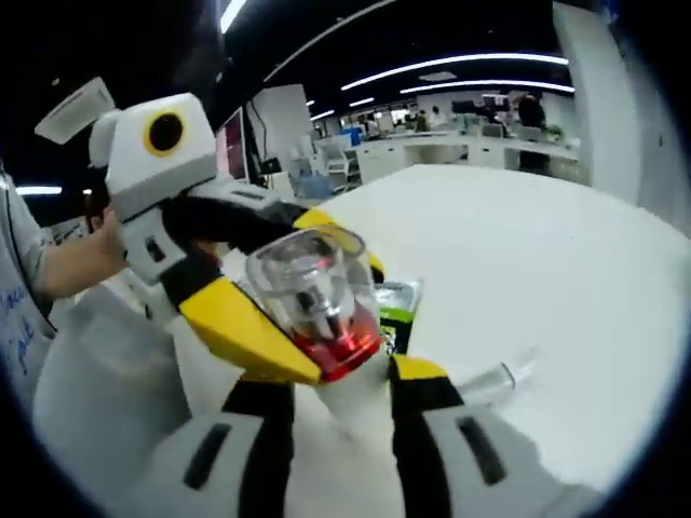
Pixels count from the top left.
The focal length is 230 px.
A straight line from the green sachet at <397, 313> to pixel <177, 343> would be 34.3 centimetres long.
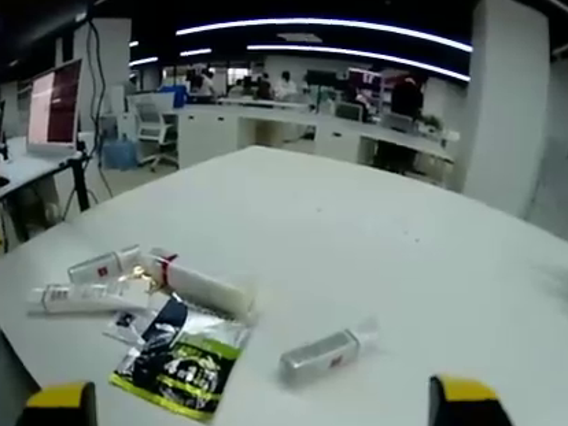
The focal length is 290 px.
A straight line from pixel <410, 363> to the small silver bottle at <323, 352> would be 11.7 centimetres long.
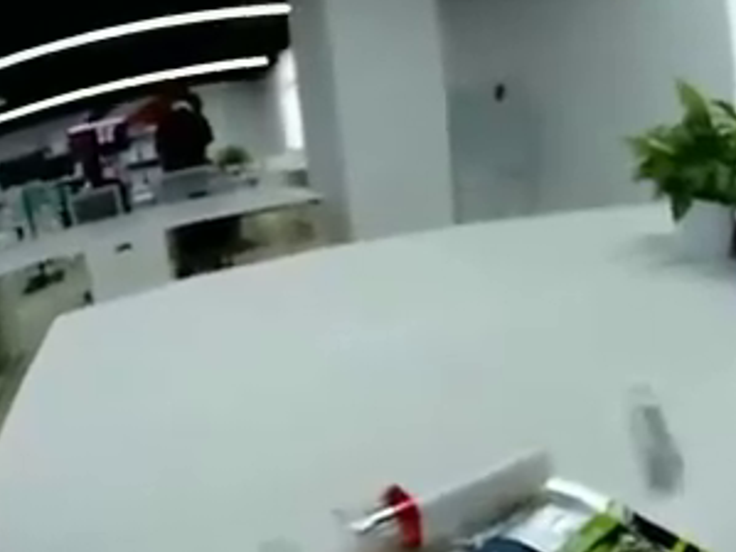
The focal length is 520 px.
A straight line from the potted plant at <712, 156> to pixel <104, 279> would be 230.5 centimetres long.
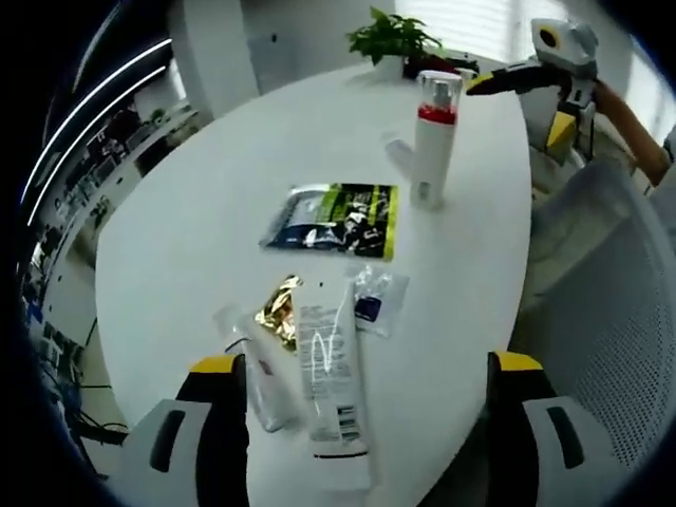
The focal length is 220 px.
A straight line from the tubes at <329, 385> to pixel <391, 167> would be 30.5 centimetres long.
